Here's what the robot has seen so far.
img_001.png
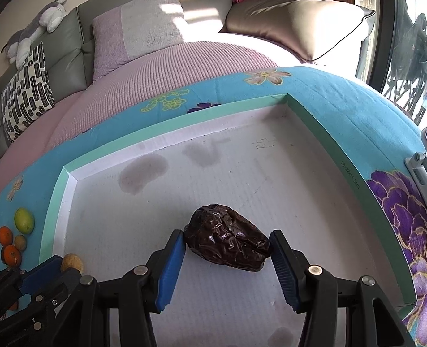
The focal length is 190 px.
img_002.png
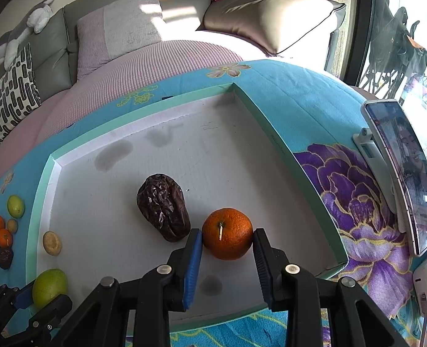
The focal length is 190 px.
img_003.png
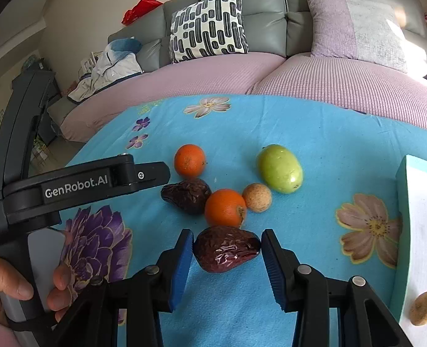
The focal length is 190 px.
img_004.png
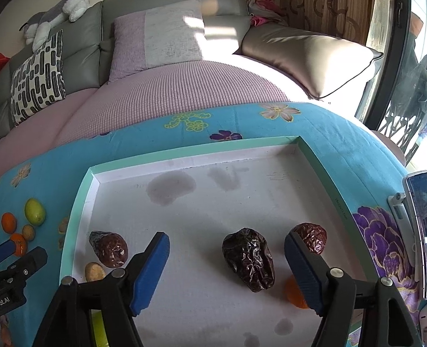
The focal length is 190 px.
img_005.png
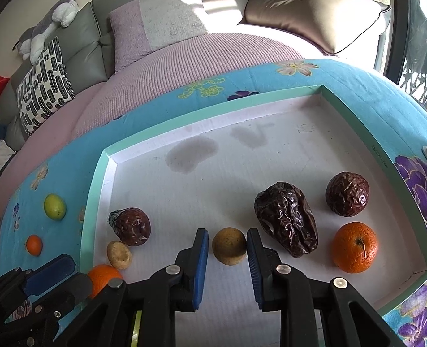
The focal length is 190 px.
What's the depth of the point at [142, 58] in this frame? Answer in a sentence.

The distance between the lens and the point at [142, 58] is 22.2 inches.

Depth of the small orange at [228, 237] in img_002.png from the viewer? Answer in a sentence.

Relative to the camera, the small orange at [228, 237] in img_002.png sits at a depth of 4.4 inches.

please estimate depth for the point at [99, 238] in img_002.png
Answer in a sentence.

The distance from the camera to the point at [99, 238] in img_002.png is 6.1 inches.

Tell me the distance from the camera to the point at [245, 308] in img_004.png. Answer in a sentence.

The scene depth at the point at [245, 308] in img_004.png is 5.1 inches.

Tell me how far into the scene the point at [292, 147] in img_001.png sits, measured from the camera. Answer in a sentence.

The point at [292, 147] in img_001.png is at a depth of 6.9 inches.

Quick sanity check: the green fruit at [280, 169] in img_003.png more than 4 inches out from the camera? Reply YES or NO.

YES

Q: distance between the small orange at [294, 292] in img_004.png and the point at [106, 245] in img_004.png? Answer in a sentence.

The distance of the small orange at [294, 292] in img_004.png from the point at [106, 245] in img_004.png is about 6.6 inches.

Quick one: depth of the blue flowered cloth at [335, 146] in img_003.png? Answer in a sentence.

The image puts the blue flowered cloth at [335, 146] in img_003.png at a depth of 7.5 inches.

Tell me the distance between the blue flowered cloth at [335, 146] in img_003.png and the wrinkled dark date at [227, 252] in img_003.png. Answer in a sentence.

A string stretched from the blue flowered cloth at [335, 146] in img_003.png to the wrinkled dark date at [227, 252] in img_003.png would measure 7.1 inches.

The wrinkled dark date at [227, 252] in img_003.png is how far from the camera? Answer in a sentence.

Along the camera's viewing axis, the wrinkled dark date at [227, 252] in img_003.png is 4.3 inches out.

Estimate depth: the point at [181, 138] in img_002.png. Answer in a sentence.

Looking through the camera, the point at [181, 138] in img_002.png is about 8.5 inches away.

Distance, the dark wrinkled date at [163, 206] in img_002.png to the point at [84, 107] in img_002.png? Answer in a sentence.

The distance from the dark wrinkled date at [163, 206] in img_002.png to the point at [84, 107] in img_002.png is 16.1 inches.

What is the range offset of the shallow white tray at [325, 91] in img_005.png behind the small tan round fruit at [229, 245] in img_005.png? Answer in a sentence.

The distance from the camera to the shallow white tray at [325, 91] in img_005.png exceeds that to the small tan round fruit at [229, 245] in img_005.png by 2.6 inches.

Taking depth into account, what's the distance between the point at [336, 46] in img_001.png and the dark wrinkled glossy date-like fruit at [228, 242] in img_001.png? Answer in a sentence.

As the crow flies, the point at [336, 46] in img_001.png to the dark wrinkled glossy date-like fruit at [228, 242] in img_001.png is 19.8 inches.

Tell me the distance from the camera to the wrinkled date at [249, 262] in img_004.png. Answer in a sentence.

The wrinkled date at [249, 262] in img_004.png appears at a camera distance of 5.3 inches.

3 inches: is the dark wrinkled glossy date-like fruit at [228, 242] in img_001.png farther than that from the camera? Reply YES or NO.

YES

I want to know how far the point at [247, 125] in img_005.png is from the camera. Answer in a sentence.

The depth of the point at [247, 125] in img_005.png is 8.5 inches.

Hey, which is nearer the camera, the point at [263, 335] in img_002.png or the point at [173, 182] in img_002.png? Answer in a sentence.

Looking at the point at [263, 335] in img_002.png and the point at [173, 182] in img_002.png, what sits nearer the lens is the point at [263, 335] in img_002.png.

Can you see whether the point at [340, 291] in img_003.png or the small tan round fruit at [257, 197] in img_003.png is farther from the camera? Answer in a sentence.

Measured from the camera, the farther of the point at [340, 291] in img_003.png and the small tan round fruit at [257, 197] in img_003.png is the small tan round fruit at [257, 197] in img_003.png.

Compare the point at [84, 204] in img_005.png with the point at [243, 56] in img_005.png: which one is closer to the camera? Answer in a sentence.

Comparing the point at [84, 204] in img_005.png and the point at [243, 56] in img_005.png, the smaller distance from the camera belongs to the point at [84, 204] in img_005.png.

